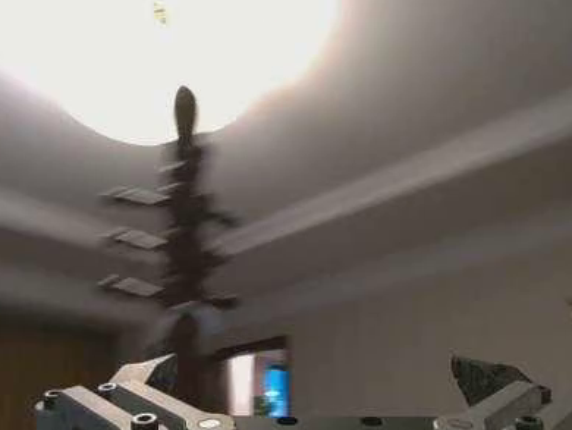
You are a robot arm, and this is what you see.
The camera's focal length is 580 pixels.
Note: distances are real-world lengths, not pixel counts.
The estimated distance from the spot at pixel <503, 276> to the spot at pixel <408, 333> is 0.80 m.
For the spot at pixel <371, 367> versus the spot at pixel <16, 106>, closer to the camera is the spot at pixel <16, 106>.
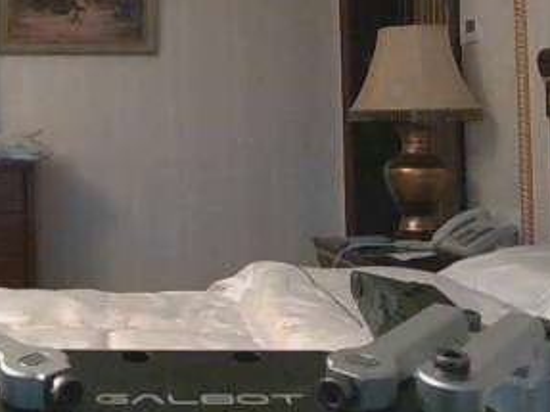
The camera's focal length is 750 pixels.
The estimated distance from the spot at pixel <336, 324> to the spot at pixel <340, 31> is 2.83 m.
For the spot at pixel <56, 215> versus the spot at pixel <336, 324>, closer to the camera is the spot at pixel <336, 324>.
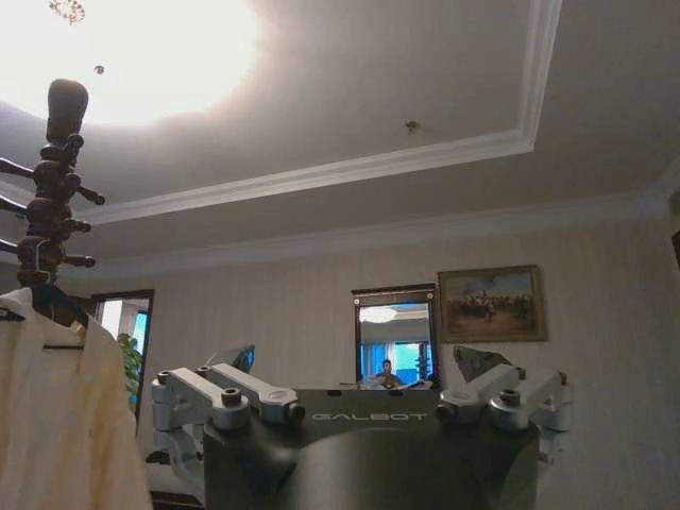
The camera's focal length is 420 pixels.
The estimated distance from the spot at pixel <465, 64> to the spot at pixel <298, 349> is 2.76 m.
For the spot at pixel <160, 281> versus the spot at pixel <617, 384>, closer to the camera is the spot at pixel <617, 384>.
